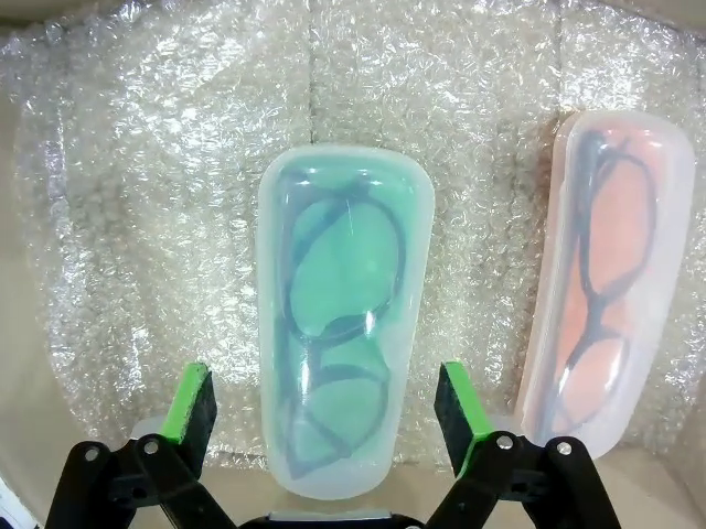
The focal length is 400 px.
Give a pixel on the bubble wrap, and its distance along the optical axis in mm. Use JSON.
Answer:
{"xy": [142, 165], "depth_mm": 152}

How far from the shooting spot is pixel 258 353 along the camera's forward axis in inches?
7.06

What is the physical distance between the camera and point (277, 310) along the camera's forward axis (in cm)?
15.3

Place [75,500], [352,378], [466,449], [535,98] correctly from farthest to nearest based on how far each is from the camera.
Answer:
1. [352,378]
2. [535,98]
3. [466,449]
4. [75,500]

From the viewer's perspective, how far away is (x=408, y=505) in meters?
0.184

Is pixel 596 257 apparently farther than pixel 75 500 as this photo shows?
Yes

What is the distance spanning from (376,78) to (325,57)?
0.067 feet

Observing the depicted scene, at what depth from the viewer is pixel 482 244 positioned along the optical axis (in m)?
0.156

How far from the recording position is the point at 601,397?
156mm

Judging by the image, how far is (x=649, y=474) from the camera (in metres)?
0.174

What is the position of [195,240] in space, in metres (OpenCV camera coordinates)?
(-0.069, -0.014, 0.164)

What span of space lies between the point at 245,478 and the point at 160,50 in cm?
21.8

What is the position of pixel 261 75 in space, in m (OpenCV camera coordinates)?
(-0.035, -0.075, 0.136)

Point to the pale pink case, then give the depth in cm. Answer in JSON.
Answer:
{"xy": [608, 309], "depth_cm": 14.1}

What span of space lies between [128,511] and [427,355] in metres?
0.138

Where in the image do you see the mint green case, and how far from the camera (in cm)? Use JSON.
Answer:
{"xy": [337, 321], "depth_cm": 15.3}

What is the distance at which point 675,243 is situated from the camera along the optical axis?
0.130m

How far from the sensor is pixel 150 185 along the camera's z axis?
0.155 metres

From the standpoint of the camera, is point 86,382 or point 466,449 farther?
point 86,382

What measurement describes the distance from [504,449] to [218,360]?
142mm
